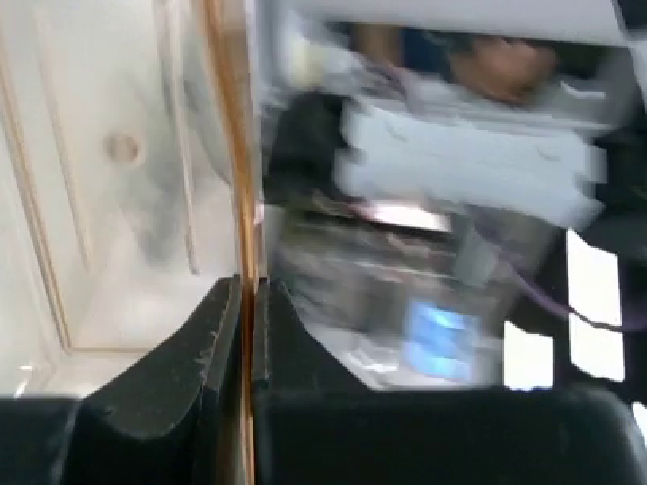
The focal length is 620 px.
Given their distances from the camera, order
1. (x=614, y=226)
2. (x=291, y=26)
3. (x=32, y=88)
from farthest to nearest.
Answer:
1. (x=291, y=26)
2. (x=614, y=226)
3. (x=32, y=88)

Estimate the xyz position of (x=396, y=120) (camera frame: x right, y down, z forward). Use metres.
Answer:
(0.058, -0.099, 0.503)

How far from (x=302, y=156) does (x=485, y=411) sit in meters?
0.48

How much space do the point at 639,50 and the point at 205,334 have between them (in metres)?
0.33

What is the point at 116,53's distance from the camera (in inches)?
11.69

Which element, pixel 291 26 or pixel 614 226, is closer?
pixel 614 226

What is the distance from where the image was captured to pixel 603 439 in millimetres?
34

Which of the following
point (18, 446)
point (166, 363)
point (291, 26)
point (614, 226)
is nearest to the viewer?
point (18, 446)

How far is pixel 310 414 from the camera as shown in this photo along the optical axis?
3.4 cm

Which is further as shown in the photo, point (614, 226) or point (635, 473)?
point (614, 226)

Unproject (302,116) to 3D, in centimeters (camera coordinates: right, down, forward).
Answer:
(-1.8, -10.4, 51.1)

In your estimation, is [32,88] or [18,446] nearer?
[18,446]

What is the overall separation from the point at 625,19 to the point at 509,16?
2.211 ft

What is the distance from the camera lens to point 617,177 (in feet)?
1.58

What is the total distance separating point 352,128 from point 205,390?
44.2 cm

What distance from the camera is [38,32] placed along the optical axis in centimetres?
28.9

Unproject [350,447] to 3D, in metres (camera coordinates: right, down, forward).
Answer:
(0.001, 0.011, 0.033)

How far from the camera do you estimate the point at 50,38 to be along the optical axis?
0.953ft

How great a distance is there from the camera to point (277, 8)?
867 millimetres

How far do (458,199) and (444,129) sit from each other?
5.7 centimetres

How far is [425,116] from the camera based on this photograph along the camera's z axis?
503 mm

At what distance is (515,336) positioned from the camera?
323.3cm

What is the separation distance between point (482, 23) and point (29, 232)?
0.82m
